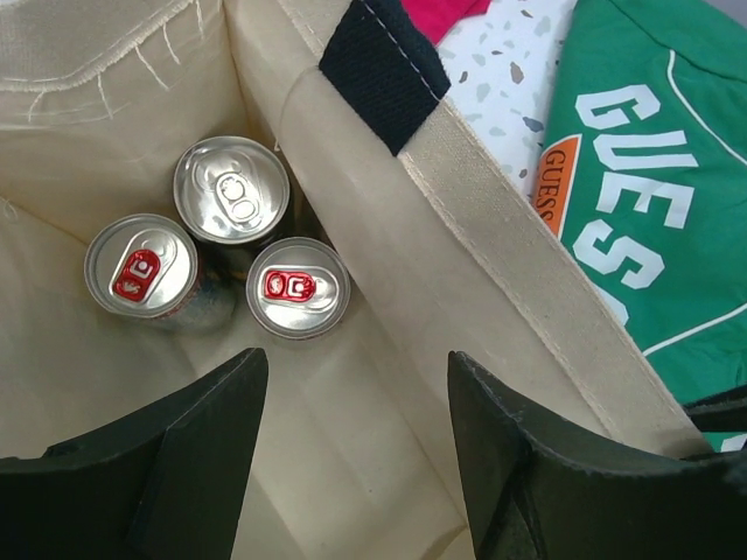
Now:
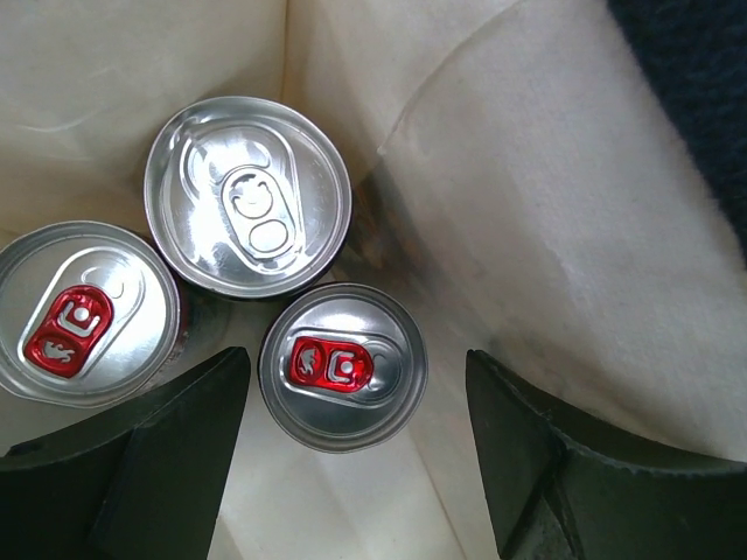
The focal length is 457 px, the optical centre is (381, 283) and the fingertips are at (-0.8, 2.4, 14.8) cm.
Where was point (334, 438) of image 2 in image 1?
[296, 332]
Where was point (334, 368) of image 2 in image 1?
[291, 288]
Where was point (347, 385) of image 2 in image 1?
[301, 298]
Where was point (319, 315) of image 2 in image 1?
[279, 258]
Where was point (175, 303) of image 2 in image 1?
[194, 255]
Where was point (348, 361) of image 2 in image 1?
[300, 283]
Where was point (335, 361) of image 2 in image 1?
[292, 283]
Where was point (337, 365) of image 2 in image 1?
[293, 286]
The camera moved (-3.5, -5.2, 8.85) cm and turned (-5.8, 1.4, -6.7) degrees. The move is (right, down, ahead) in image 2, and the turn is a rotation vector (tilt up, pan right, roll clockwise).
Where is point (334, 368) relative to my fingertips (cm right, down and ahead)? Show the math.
In image 1: (291, 288)
Lens distortion: small
Corrected for the turn = (291, 288) rotated by (5.8, -1.4, 6.7) degrees = (282, 230)
Shift in y = 230 - 368 = -138 px
Pixels from centre = 230 - 283 = -53 px
Depth = (focal length · move down - pixels from centre · move ahead) / shift = (457 · (-5.2) - (-53) · 8.85) / (-138) = (-2376.4 - (-469.05)) / (-138) = -1907.35 / (-138) = 13.8 cm
Right of the camera = (x - centre x) · depth / focal length = (334 - 381) · 13.8 / 457 = -1.4 cm
Down from the camera = (y - centre y) · depth / focal length = (368 - 283) · 13.8 / 457 = 2.6 cm
From the fingertips = (right, down, depth) - fingertips = (-1.4, 2.6, 13.8) - (-0.8, 2.4, 14.8) = (-0.6, 0.2, -1.0) cm
Between the fingers? yes
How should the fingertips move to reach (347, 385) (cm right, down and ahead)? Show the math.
In image 1: (301, 298)
Lens distortion: small
Corrected for the turn = (301, 298) rotated by (5.8, -1.4, 6.7) degrees = (291, 242)
Shift in y = 242 - 385 = -143 px
Pixels from centre = 242 - 283 = -41 px
Depth = (focal length · move down - pixels from centre · move ahead) / shift = (457 · (-5.2) - (-41) · 8.85) / (-143) = (-2376.4 - (-362.85)) / (-143) = -2013.55 / (-143) = 14.1 cm
Right of the camera = (x - centre x) · depth / focal length = (347 - 381) · 14.1 / 457 = -1.0 cm
Down from the camera = (y - centre y) · depth / focal length = (385 - 283) · 14.1 / 457 = 3.1 cm
From the fingertips = (right, down, depth) - fingertips = (-1.0, 3.1, 14.1) - (-0.8, 2.4, 14.8) = (-0.2, 0.7, -0.7) cm
Between the fingers? yes
